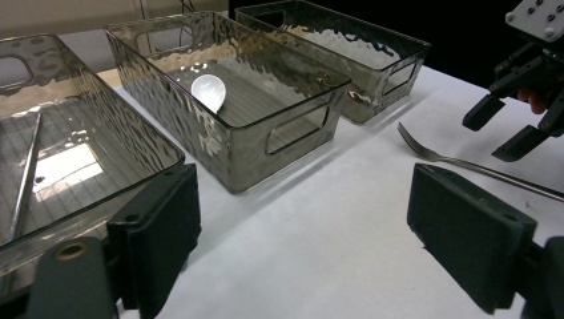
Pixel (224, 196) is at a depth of 10.5in.
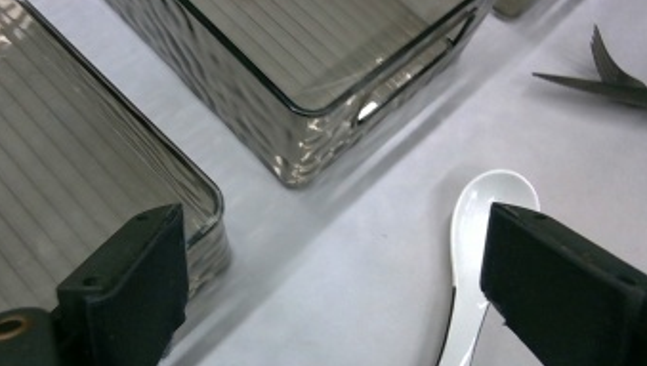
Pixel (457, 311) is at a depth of 7.9in.
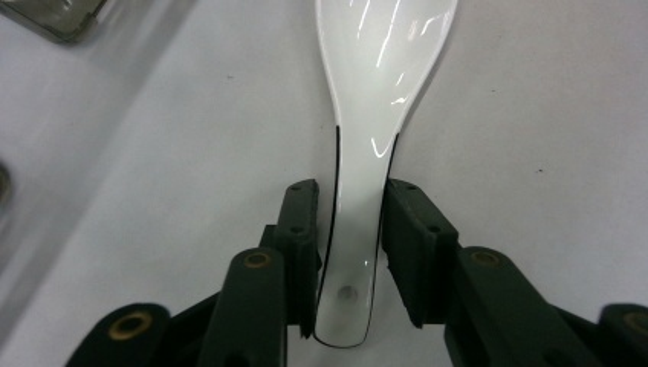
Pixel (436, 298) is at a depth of 2.8in.
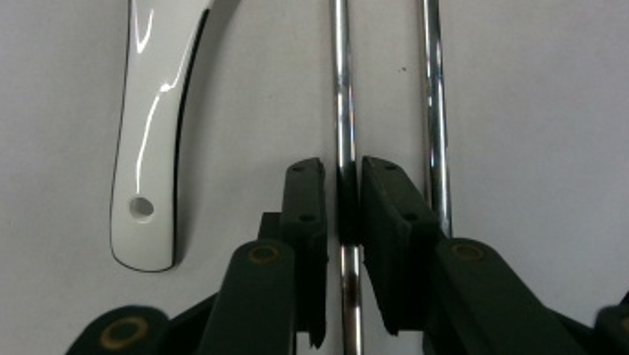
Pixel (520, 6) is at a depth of 4.2in.
